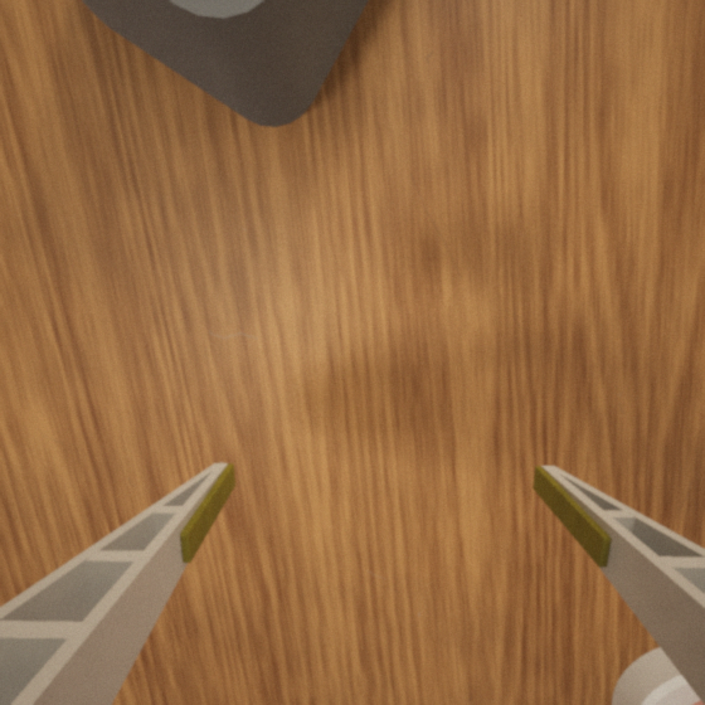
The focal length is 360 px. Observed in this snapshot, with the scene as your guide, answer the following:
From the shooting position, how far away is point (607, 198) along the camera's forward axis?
0.19 meters

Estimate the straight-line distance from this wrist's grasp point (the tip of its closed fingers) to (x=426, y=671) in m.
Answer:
0.21

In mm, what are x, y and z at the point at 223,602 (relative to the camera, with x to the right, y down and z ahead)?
(-84, 162, 234)

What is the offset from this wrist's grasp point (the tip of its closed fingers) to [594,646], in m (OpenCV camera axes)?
(0.150, 0.152, 0.113)

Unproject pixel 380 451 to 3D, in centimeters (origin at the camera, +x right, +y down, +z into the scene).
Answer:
(1.7, 5.9, 21.5)

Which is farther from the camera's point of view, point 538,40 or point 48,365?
point 48,365

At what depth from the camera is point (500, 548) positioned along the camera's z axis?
0.23m

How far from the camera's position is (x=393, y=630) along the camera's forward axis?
0.24m

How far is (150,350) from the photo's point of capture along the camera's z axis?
0.671 feet

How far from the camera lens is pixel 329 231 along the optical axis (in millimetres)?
193

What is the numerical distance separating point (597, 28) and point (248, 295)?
220 mm

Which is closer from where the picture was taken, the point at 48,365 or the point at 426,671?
the point at 48,365

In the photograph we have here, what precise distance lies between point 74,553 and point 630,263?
37.2cm

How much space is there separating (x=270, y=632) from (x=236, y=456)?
12.5cm

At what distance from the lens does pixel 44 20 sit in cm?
17.6

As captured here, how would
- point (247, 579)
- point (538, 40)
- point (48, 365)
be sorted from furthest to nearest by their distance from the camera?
point (247, 579), point (48, 365), point (538, 40)

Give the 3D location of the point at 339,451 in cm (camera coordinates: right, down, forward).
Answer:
(-0.8, 5.9, 21.5)

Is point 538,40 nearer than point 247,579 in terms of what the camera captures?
Yes

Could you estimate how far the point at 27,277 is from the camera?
198 millimetres

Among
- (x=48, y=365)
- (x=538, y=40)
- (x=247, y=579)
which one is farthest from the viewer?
(x=247, y=579)

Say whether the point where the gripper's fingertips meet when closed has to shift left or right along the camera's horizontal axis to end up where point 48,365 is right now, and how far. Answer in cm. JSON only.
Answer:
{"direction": "left", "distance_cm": 18.5}

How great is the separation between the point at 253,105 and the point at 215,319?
106mm

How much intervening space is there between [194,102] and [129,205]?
2.47 inches

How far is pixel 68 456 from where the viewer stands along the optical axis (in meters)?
0.22

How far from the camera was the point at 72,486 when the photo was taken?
21.9 cm

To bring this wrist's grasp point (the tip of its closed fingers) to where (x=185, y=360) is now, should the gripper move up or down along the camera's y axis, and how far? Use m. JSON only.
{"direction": "up", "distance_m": 0.039}

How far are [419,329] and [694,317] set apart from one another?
0.503 feet
